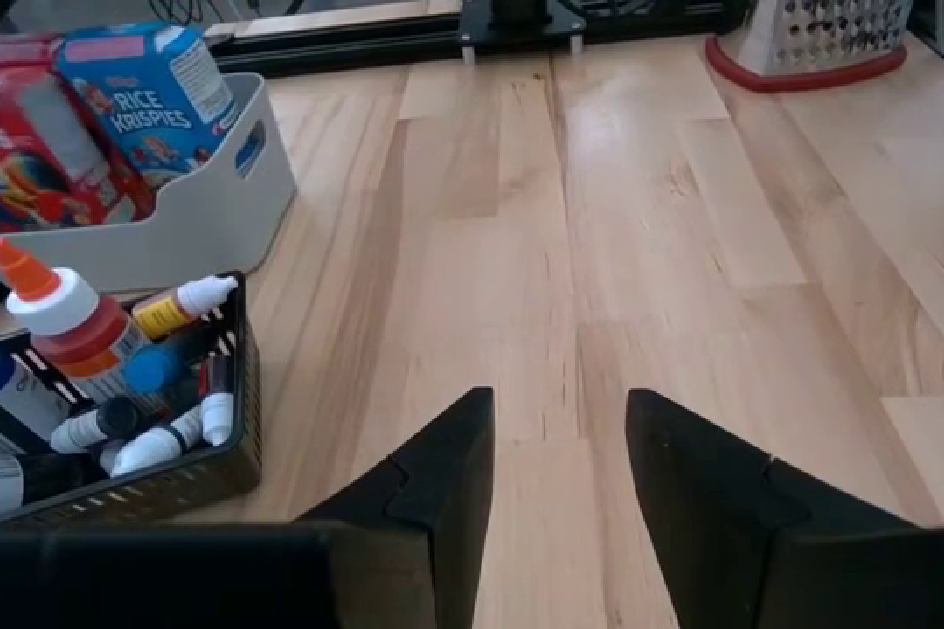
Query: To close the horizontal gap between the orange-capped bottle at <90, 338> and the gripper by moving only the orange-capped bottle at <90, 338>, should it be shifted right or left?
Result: Right
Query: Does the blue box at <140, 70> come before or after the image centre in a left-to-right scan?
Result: Before
